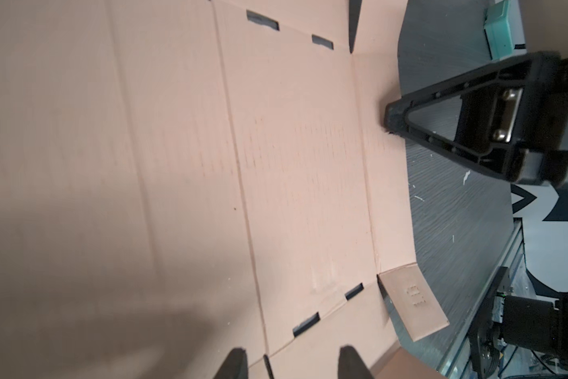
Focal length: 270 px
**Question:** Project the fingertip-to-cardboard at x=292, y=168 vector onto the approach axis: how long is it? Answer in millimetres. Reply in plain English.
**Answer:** Moving straight along its axis, the tool tip reaches the level of the cardboard at x=292, y=168 after 73 millimeters.

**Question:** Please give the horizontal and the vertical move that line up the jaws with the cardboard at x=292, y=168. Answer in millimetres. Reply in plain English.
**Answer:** The lateral and vertical move bringing the gripper in line with the cardboard at x=292, y=168 is 3 millimeters to the right and 43 millimeters up.

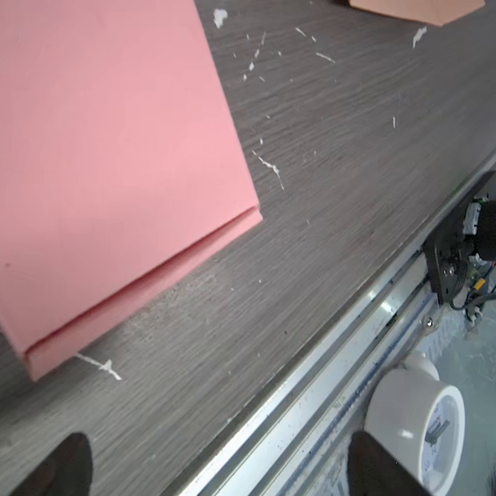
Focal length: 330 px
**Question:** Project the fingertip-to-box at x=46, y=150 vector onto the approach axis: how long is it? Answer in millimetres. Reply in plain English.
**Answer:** Moving straight along its axis, the tool tip reaches the level of the box at x=46, y=150 after 38 millimeters.

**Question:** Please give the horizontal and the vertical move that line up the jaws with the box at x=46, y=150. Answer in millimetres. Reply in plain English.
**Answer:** The lateral and vertical move bringing the gripper in line with the box at x=46, y=150 is 47 millimeters to the left and 72 millimeters up.

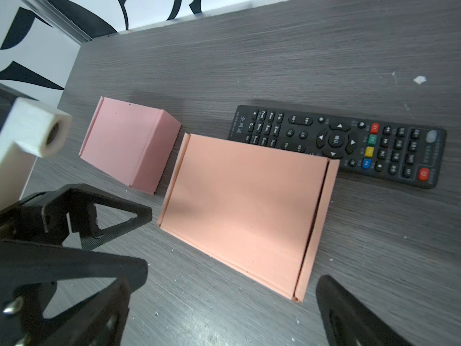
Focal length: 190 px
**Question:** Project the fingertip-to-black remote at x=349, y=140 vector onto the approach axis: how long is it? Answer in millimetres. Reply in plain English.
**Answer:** Moving straight along its axis, the tool tip reaches the level of the black remote at x=349, y=140 after 99 millimeters.

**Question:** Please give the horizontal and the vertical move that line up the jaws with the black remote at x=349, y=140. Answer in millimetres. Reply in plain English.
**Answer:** The lateral and vertical move bringing the gripper in line with the black remote at x=349, y=140 is 110 millimeters to the right and 37 millimeters up.

